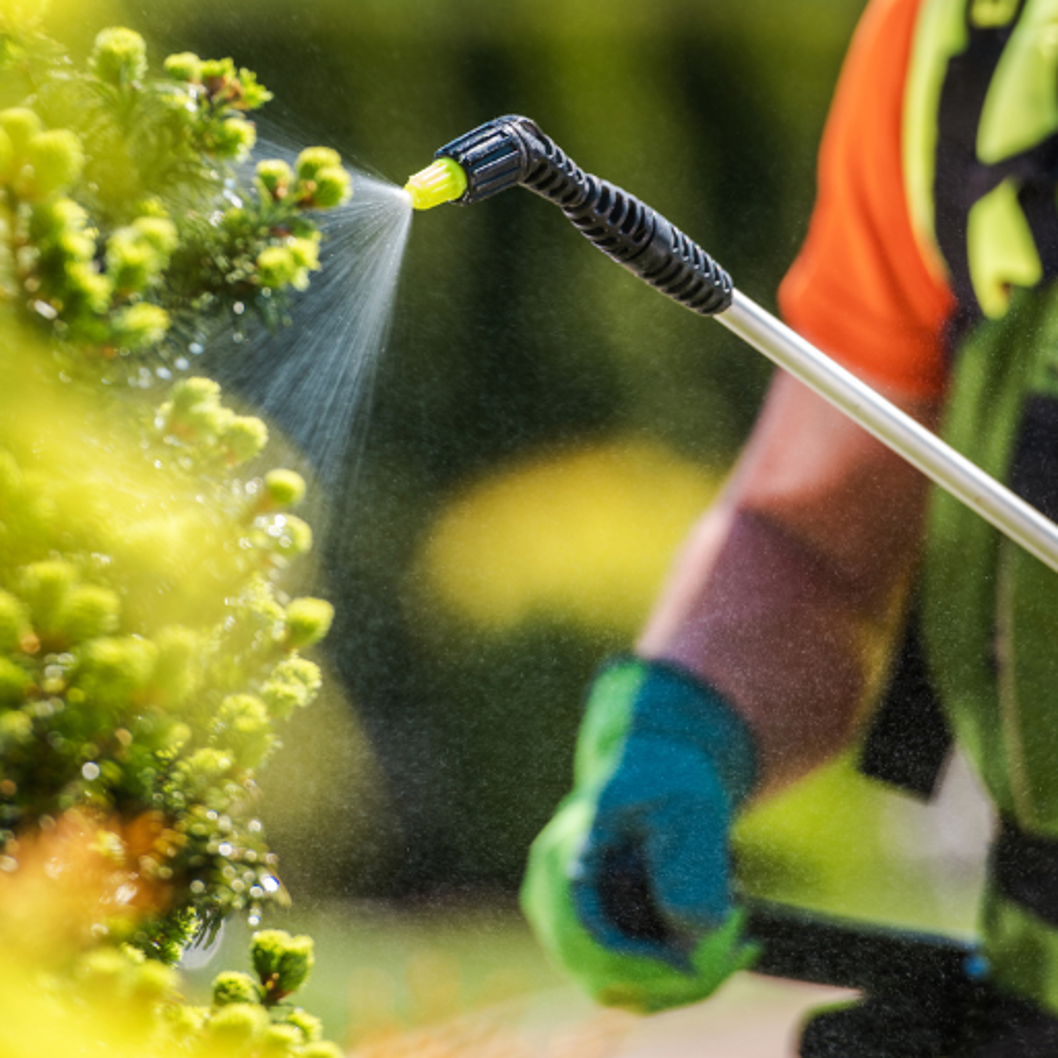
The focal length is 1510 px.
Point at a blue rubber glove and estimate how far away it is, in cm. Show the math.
Position in the image: (647, 831)
Endpoints: (627, 1005), (664, 666)
Apparent span = sqrt((664 - 627)^2 + (1005 - 666)^2) = 341 px
True span: about 16.1 cm
Distance from the camera = focal length * true span / apparent span = 1510 * 16.1 / 341 = 71.3 cm
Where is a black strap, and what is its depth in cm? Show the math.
Position in the image: (908, 724)
Endpoints: (906, 792), (916, 606)
Apparent span = sqrt((916 - 906)^2 + (792 - 606)^2) = 186 px
True span: about 9.0 cm
Distance from the camera = focal length * true span / apparent span = 1510 * 9.0 / 186 = 73.1 cm
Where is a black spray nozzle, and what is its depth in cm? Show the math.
Position in the image: (579, 203)
Endpoints: (447, 145), (732, 290)
Apparent span = sqrt((732 - 447)^2 + (290 - 145)^2) = 320 px
True span: about 10.4 cm
Distance from the camera = focal length * true span / apparent span = 1510 * 10.4 / 320 = 49.1 cm
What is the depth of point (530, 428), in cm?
70.9
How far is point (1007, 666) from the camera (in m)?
0.727
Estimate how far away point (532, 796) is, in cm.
71.3
